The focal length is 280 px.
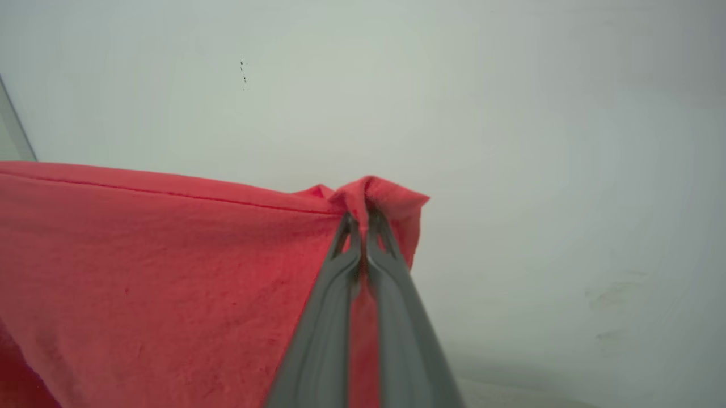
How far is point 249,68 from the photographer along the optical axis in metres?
0.50

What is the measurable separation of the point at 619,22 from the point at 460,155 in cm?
25.3

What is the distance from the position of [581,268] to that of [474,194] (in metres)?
0.22

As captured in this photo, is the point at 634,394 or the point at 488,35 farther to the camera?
the point at 634,394

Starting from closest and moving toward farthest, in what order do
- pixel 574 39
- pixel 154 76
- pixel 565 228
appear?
1. pixel 574 39
2. pixel 565 228
3. pixel 154 76

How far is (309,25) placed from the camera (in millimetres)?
445

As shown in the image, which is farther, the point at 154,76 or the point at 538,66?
the point at 154,76

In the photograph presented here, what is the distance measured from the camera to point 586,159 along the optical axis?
1.303ft

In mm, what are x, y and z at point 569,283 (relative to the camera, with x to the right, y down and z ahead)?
(360, 142, 468)

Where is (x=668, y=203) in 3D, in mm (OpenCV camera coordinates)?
(452, 4, 384)

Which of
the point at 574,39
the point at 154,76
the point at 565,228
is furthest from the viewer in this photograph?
the point at 154,76

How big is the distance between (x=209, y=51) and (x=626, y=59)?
0.66 m

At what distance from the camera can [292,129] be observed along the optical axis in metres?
0.52

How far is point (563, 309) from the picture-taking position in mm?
487

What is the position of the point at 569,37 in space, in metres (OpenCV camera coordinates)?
(0.277, -0.218, 0.355)

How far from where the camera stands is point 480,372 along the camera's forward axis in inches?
23.14

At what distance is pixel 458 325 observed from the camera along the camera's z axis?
0.56 meters

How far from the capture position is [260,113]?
1.718 feet

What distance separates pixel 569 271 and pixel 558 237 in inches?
2.73

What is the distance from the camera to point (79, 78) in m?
0.60

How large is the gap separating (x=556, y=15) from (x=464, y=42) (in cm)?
11.7

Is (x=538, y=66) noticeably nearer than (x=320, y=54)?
Yes

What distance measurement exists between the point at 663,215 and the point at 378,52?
49.7 cm
